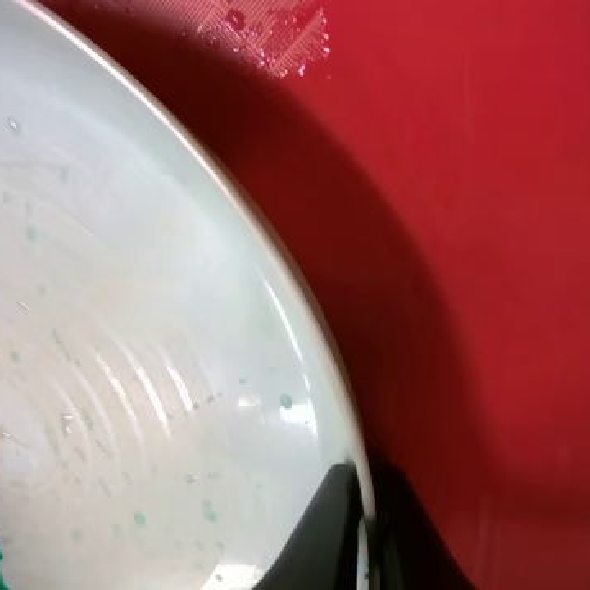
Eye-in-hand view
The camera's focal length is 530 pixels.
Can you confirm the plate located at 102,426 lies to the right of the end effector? no
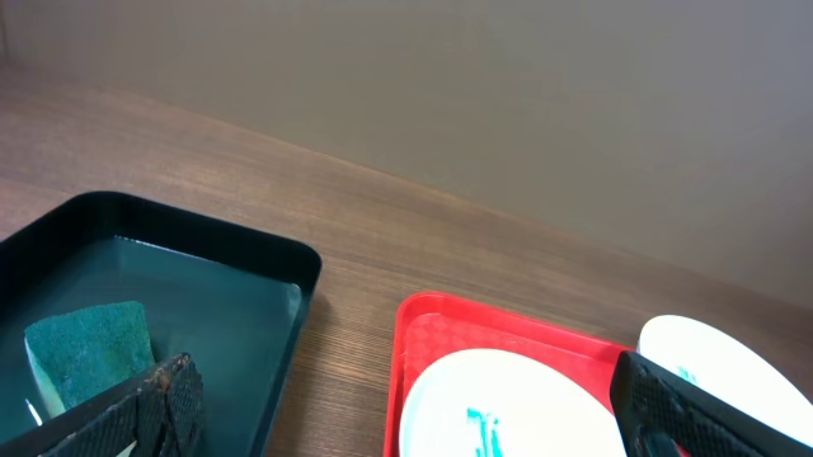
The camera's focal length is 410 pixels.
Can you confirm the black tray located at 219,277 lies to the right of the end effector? no
